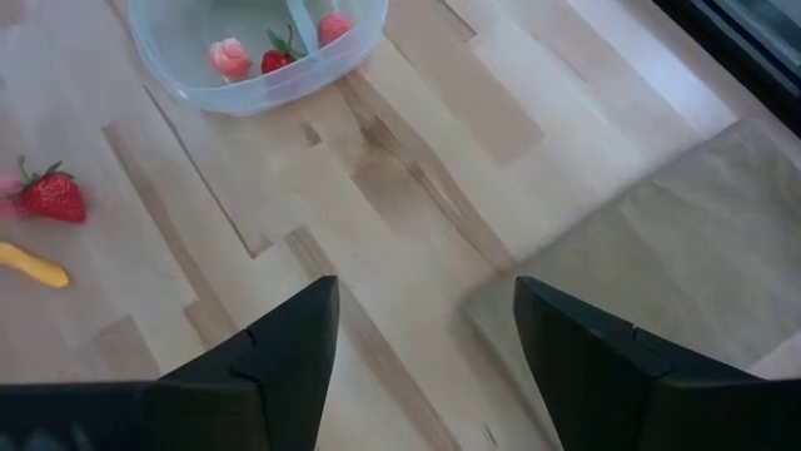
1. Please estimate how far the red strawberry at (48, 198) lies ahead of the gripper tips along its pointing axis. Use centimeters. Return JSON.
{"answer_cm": 16.2}
